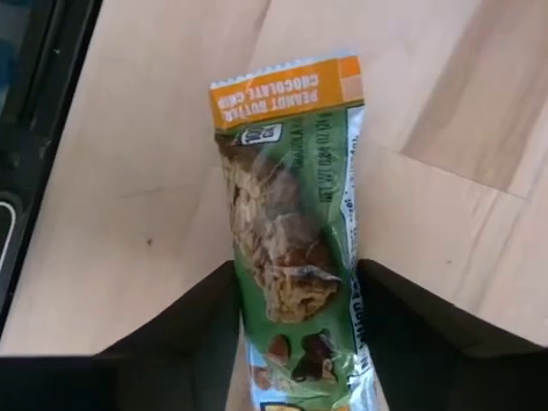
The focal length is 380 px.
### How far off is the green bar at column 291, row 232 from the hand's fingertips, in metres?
0.028 metres

